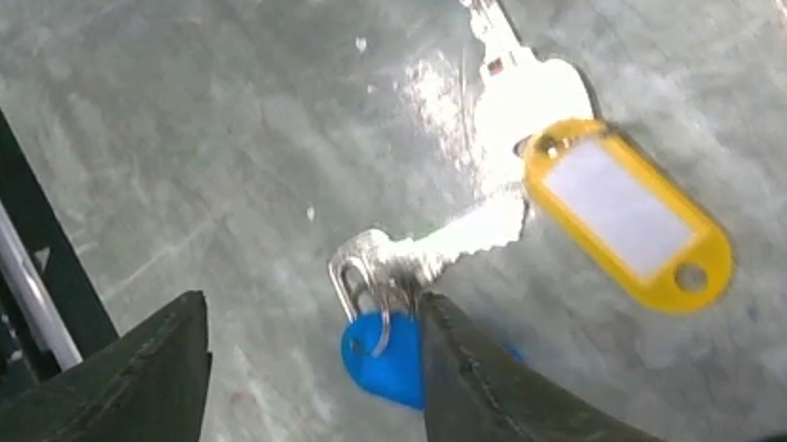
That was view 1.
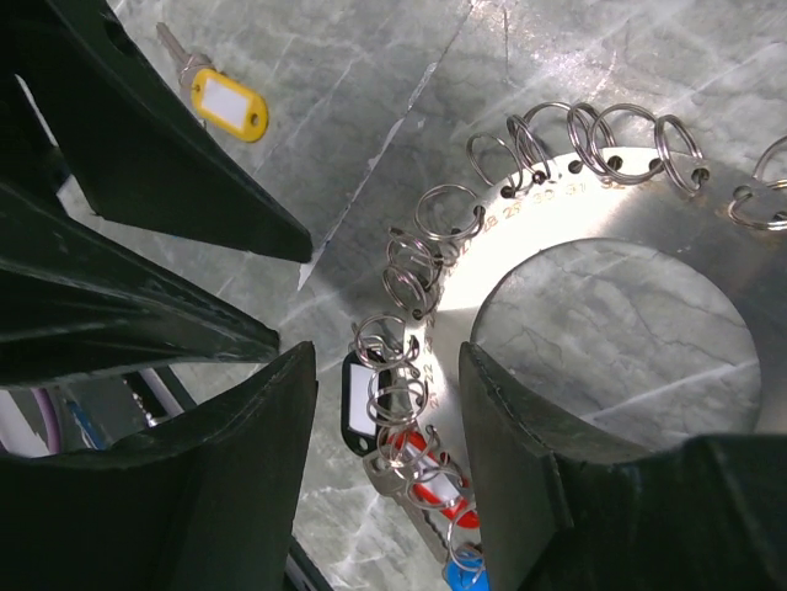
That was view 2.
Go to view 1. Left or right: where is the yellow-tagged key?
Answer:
right
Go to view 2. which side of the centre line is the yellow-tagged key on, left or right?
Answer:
left
